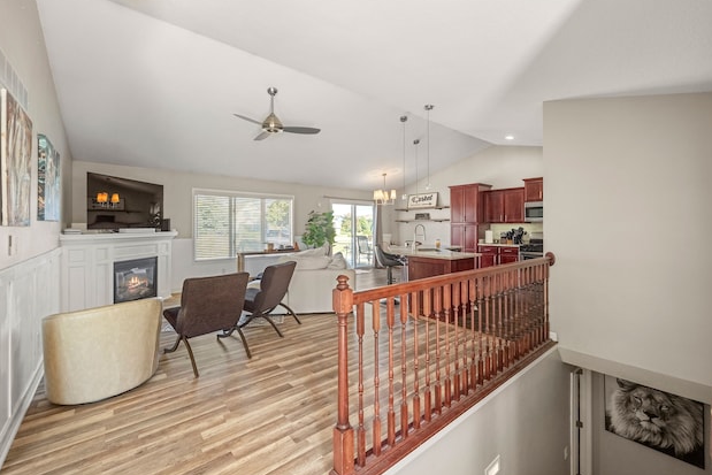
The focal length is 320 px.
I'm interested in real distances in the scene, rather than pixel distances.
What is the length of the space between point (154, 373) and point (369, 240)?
25.3 ft

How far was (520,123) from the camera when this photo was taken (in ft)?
14.2

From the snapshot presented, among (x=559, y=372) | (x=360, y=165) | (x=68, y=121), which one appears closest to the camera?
(x=559, y=372)

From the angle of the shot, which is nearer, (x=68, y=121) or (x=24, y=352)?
(x=24, y=352)

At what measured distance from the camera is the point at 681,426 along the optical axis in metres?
3.84

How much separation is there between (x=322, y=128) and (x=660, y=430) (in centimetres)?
646

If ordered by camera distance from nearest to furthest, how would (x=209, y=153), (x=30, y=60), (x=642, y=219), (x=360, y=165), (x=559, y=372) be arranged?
(x=30, y=60), (x=642, y=219), (x=559, y=372), (x=209, y=153), (x=360, y=165)

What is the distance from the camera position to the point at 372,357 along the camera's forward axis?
10.6 ft

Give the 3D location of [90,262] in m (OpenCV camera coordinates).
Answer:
(-3.53, 0.34, 4.34)

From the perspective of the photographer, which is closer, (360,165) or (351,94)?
(351,94)

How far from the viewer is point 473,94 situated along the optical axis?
11.0ft

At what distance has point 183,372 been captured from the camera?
9.34 feet

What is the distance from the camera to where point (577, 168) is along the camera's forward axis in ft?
11.1

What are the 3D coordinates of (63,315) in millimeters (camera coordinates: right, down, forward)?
(-1956, 523, 2184)

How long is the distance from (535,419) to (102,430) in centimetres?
363

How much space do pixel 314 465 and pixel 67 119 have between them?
17.7ft

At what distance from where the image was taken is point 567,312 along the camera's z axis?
354cm

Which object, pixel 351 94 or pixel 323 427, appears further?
pixel 351 94

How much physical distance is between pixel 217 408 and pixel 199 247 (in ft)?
17.1

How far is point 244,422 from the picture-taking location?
2140 millimetres

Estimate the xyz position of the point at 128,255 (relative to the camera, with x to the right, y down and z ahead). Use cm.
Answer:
(-344, 28, 493)

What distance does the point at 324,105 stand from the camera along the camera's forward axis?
16.9 ft

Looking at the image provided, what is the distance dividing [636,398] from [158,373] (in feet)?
18.1
